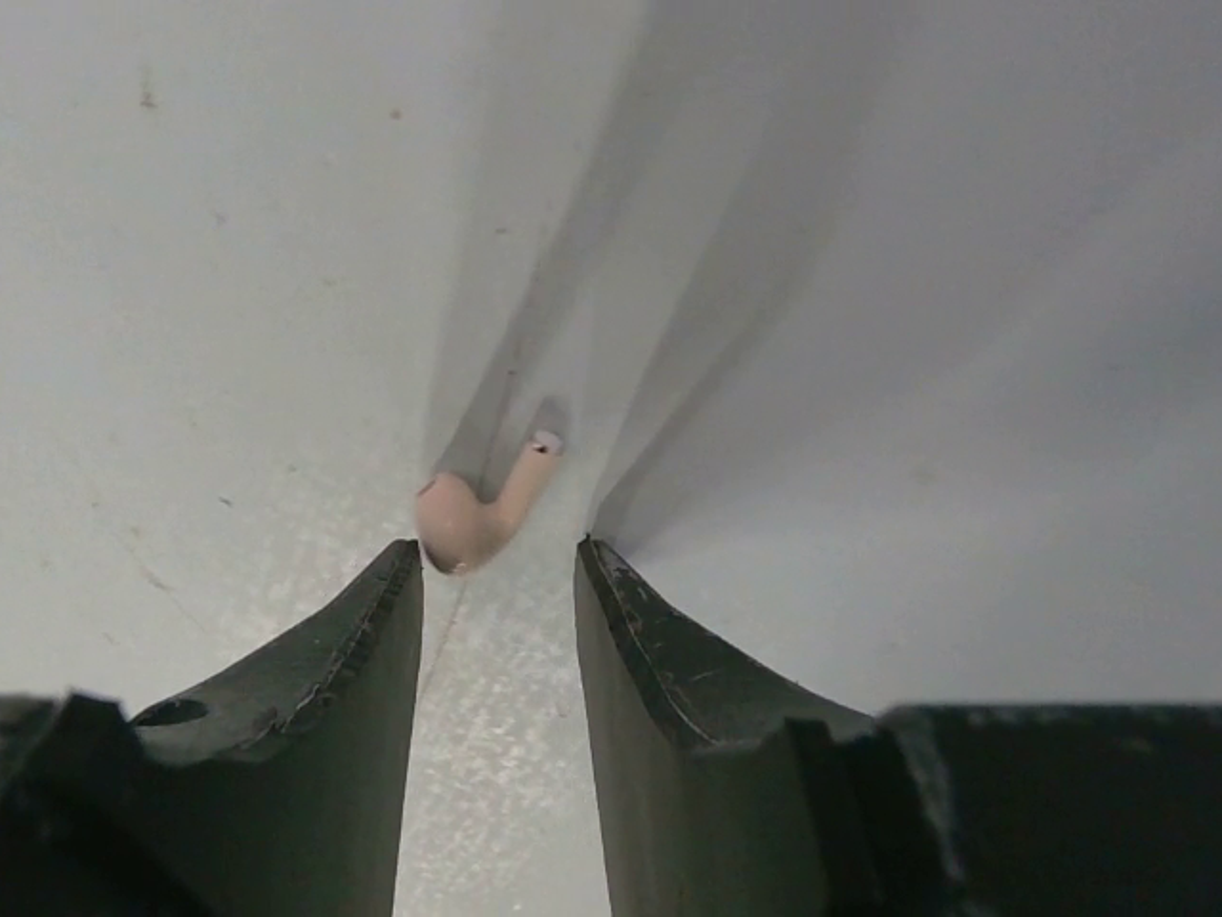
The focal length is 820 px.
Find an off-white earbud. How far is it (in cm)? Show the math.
Pixel: (463, 526)
Edges: (418, 538), (545, 484)
Span in the image = √((545 - 418)² + (538 - 484)²) = 138 px
Physical span ≈ 2.6 cm
Distance = focal length · physical span / span in the image = 820 · 2.6 / 138 = 15.4 cm
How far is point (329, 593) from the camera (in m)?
0.17
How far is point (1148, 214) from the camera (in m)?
0.10
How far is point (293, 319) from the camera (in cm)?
14.0
